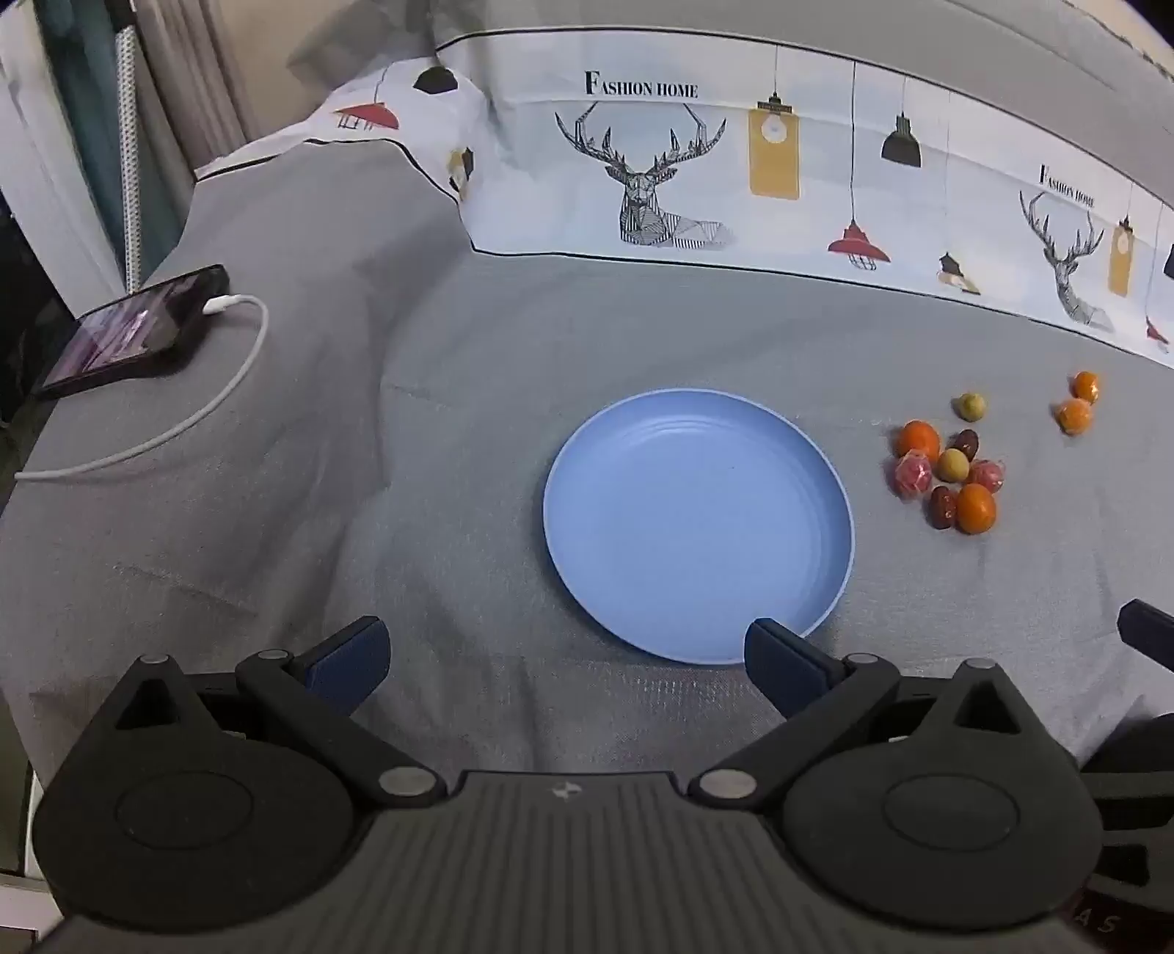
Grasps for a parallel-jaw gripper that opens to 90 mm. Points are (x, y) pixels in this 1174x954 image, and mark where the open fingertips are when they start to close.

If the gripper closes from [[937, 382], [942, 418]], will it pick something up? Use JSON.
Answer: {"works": false, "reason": "misses"}

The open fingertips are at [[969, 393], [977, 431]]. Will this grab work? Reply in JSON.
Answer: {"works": true}

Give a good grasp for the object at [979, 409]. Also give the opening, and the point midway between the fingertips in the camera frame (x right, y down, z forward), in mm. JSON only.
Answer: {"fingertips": [[941, 404], [999, 420]], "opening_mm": 69, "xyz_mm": [351, -67, 382]}

